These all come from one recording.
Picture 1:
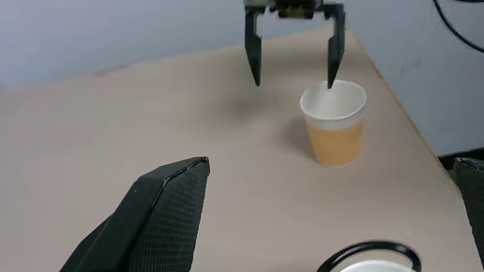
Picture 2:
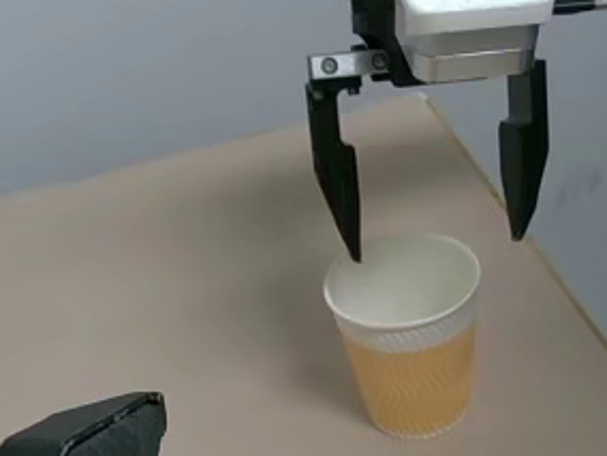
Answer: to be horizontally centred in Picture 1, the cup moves left.
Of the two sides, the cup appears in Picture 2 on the right.
